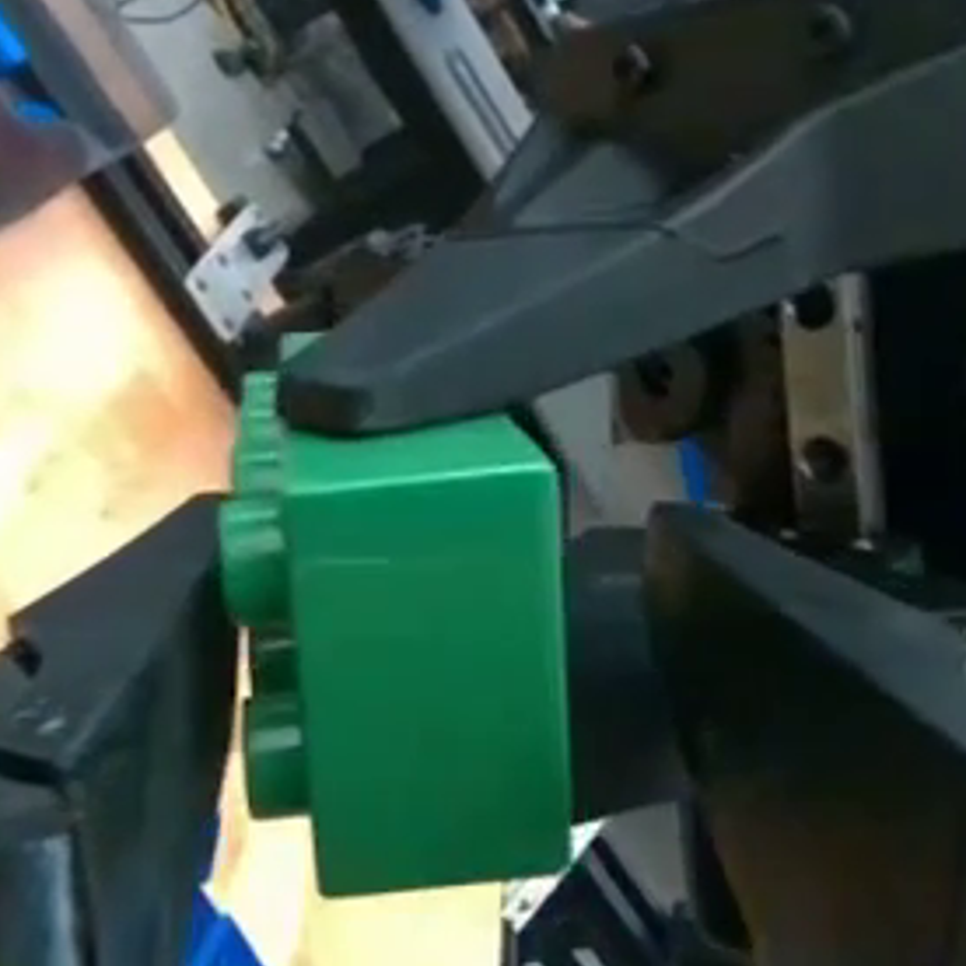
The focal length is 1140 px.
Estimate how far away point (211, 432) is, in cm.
71.5
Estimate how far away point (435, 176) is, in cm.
124.6
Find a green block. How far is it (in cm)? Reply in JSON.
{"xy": [390, 533], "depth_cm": 8.2}
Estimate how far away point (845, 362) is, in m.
0.142
